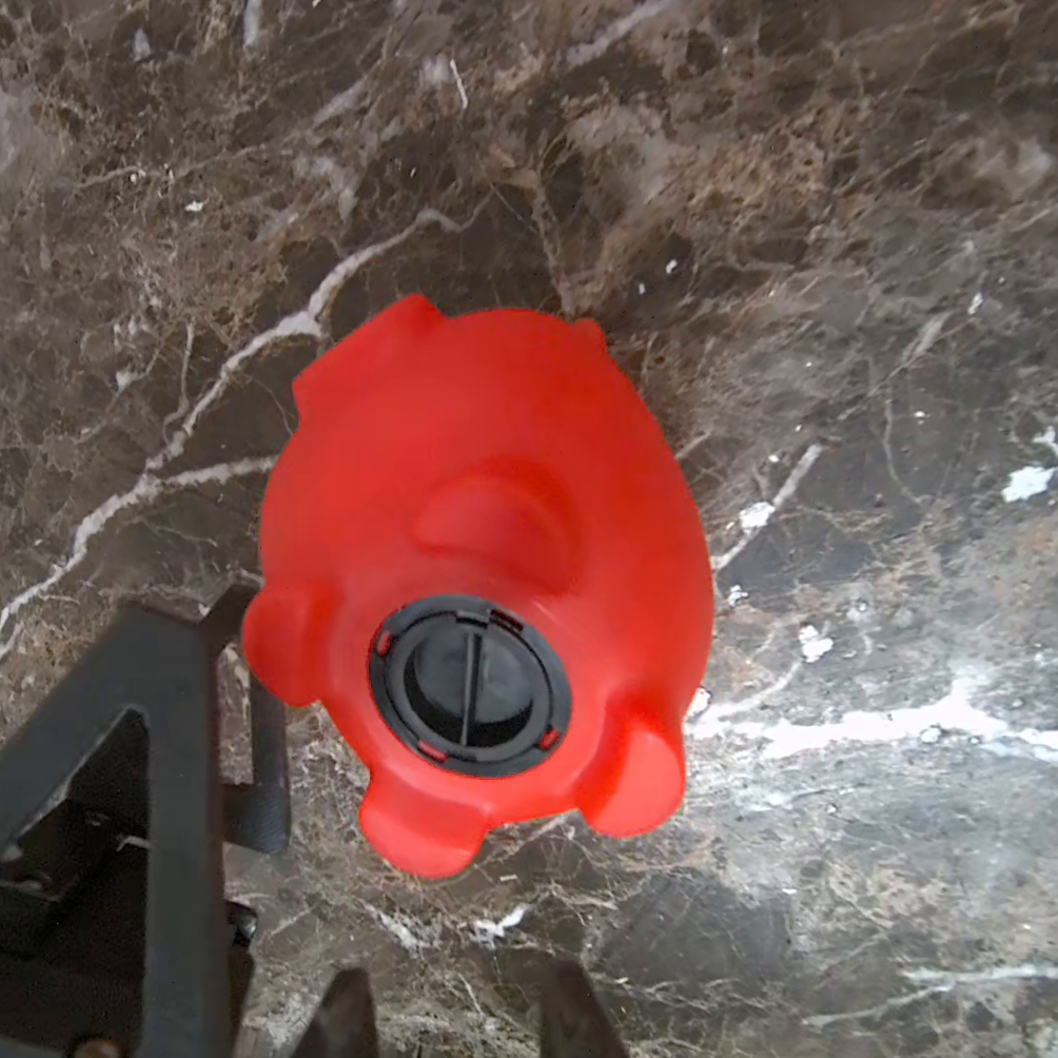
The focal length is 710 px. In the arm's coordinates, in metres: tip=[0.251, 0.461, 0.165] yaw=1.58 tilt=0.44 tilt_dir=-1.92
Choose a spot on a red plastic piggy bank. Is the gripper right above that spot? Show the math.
Red plastic piggy bank: at (486, 603)
Spot straight below the gripper: (580, 771)
Error right in the picture ≈ -0.018 m
Error up in the picture ≈ 0.035 m
Picture right, in the arm's axes = (cos(yaw), sin(yaw)) = (cos(1.58), sin(1.58)) = (-0.009, 1.000)
Picture up, in the arm's axes = (-sin(yaw), cos(yaw)) = (-1.000, -0.009)
Move = error right × picture right + error up × picture up = -0.018 × (-0.009, 1.000) + 0.035 × (-1.000, -0.009) = (-0.035, -0.018) m
Goal = tip + move = (0.251, 0.461) + (-0.035, -0.018) = (0.216, 0.443) m
Length of the move = √((-0.035)² + (-0.018)²) = 0.039 m
Lined up (within 0.02 m)? 0.039 ≥ 0.02, so no
